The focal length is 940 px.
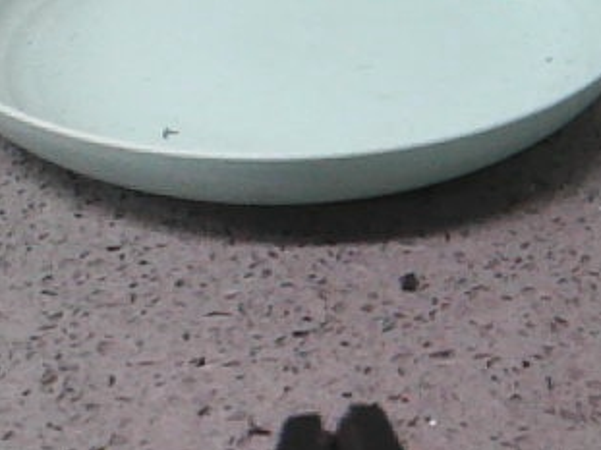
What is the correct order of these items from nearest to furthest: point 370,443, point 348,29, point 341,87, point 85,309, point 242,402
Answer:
point 370,443, point 242,402, point 85,309, point 341,87, point 348,29

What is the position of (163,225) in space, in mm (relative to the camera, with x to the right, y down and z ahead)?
(-31, 0, 218)

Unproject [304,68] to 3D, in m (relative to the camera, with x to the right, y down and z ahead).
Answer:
(0.001, -0.044, 0.268)

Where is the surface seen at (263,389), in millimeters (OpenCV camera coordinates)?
(-7, 31, 177)

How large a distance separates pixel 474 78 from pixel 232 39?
73mm

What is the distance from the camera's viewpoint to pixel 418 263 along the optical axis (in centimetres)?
20.5

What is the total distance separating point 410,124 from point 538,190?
0.127ft

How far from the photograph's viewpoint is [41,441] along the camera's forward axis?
6.67 inches

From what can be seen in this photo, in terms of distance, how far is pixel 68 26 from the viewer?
289 millimetres

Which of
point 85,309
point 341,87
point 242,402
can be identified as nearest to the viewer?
point 242,402

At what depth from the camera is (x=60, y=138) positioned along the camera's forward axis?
0.205 metres

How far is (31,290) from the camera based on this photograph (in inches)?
7.92

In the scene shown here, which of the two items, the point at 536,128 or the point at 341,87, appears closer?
the point at 536,128

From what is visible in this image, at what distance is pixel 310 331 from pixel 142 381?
0.112ft

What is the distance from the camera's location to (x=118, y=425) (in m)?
0.172

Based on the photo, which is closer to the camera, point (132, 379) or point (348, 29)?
point (132, 379)

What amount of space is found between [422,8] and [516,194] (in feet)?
0.314

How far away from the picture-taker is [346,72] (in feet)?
0.874

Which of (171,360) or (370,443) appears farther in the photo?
(171,360)

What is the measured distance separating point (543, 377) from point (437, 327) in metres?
0.023

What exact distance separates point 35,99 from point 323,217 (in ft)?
0.292

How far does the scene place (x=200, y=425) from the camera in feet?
0.561

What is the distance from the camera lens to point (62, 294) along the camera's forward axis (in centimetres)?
20.0
